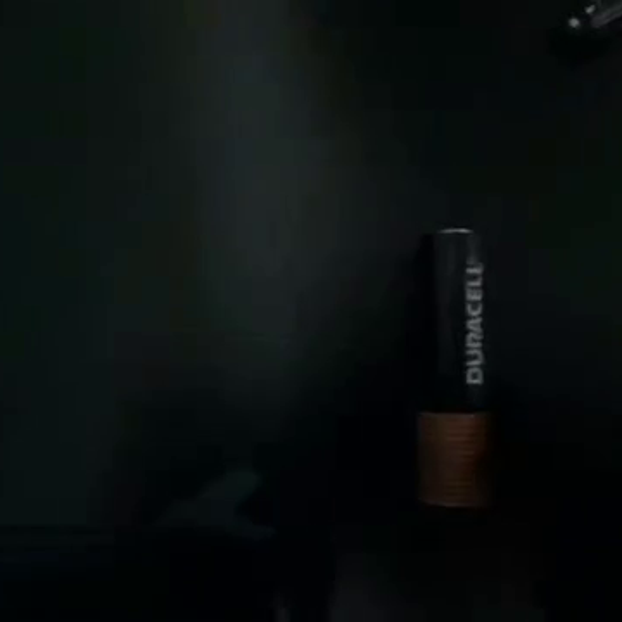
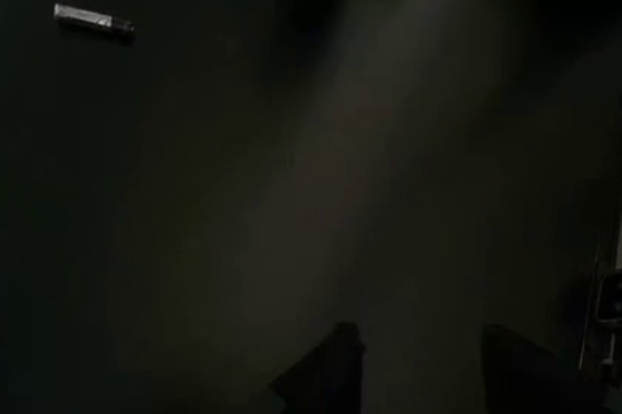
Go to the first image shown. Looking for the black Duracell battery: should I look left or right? right
